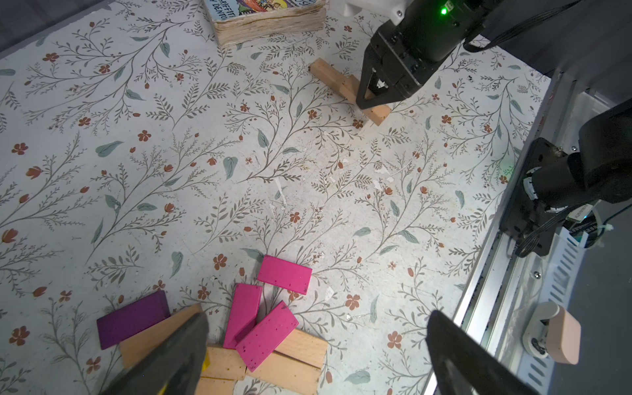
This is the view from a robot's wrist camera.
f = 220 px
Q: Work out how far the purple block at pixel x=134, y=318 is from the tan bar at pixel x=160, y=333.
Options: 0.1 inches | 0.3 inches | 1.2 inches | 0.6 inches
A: 1.2 inches
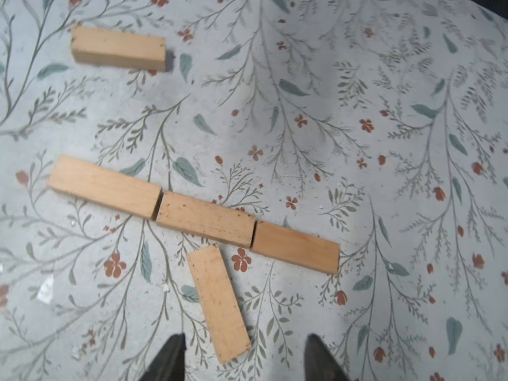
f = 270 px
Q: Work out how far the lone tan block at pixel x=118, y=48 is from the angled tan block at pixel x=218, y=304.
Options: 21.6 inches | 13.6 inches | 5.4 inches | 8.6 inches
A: 8.6 inches
